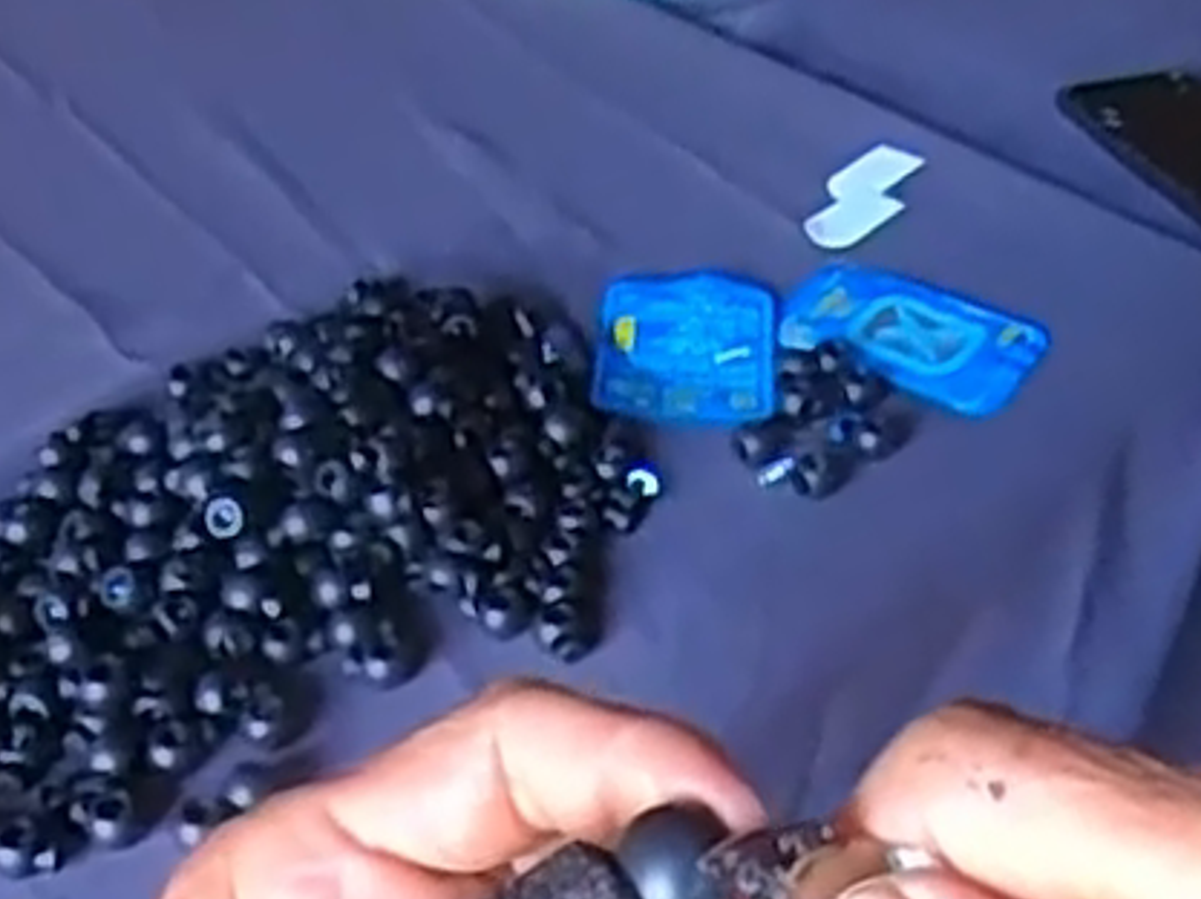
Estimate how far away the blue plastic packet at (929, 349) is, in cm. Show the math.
Edge pixels: (791, 292), (1027, 378)
True size ≈ 9.6 cm
Apparent size = √((1027 − 791)² + (378 − 292)²) = 251 px
Focal length ≈ 1780 px
Distance = focal length × true size ÷ apparent size = 1780 × 9.6 ÷ 251 = 68.1 cm
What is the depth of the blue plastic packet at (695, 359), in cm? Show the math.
Edge pixels: (597, 346), (777, 346)
True size ≈ 6.7 cm
Apparent size = 777 − 597 = 180 px
Distance = focal length × true size ÷ apparent size = 1780 × 6.7 ÷ 180 = 66.3 cm
